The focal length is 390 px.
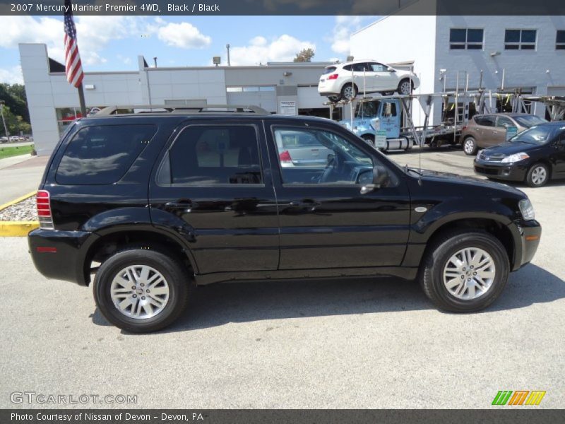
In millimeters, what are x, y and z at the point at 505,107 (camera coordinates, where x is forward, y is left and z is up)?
(22375, -12876, 6060)

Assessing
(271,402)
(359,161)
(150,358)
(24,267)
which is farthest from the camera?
(24,267)

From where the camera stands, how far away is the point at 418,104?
83.7ft

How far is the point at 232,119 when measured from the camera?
3.48 metres

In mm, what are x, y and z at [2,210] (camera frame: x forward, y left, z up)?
(7270, 5257, 33)

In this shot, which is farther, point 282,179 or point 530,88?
point 530,88

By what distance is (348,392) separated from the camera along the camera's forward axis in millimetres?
2578

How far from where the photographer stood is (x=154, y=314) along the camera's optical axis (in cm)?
342

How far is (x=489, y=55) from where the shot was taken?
79.5 ft

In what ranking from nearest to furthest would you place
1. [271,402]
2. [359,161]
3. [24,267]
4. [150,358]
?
1. [271,402]
2. [150,358]
3. [359,161]
4. [24,267]

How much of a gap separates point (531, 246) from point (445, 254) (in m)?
0.89

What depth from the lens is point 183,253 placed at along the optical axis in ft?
11.5

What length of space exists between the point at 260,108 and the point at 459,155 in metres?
15.6

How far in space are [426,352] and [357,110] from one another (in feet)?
54.3

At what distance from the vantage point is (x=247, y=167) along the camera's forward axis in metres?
3.41

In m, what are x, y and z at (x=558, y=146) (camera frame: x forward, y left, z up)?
(9.48, -6.75, 1.60)

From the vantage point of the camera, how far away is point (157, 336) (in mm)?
3385

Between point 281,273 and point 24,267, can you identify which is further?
point 24,267

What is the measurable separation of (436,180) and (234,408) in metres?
2.54

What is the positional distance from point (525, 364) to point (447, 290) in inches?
34.5

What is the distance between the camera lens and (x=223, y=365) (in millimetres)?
2908

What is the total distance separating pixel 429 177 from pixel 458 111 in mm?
22528
